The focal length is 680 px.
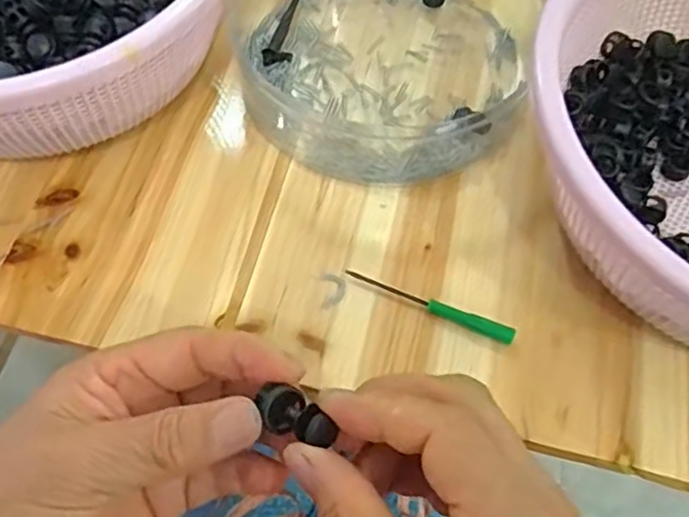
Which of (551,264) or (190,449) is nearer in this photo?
(190,449)

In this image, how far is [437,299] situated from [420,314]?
0.014 metres

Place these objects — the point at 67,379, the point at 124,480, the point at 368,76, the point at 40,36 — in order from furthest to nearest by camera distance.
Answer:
the point at 368,76 → the point at 40,36 → the point at 67,379 → the point at 124,480

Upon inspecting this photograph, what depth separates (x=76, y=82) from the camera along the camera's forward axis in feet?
1.082

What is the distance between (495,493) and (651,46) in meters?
0.360

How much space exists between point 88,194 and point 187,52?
105 millimetres

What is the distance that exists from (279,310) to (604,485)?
931 millimetres

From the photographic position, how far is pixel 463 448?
196 mm

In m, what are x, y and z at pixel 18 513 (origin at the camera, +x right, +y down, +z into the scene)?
(-0.104, 0.081, 0.215)

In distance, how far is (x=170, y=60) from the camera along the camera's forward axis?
1.307 ft

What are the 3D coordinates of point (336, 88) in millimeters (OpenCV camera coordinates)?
(-6, -114, 454)

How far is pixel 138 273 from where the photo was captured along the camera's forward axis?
39.1 centimetres

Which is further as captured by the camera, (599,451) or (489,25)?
(489,25)

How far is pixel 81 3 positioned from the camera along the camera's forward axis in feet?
1.293

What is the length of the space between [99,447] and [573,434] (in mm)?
237

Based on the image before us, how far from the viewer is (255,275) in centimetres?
39.0

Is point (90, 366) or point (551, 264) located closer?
point (90, 366)

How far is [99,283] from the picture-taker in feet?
1.268

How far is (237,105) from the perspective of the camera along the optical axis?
1.462 feet

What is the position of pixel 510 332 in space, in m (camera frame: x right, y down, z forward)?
(0.090, 0.040, 0.370)

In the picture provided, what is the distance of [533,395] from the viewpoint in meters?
0.358

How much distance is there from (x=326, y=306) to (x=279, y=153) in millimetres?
112

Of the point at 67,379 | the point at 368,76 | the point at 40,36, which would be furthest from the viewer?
the point at 368,76
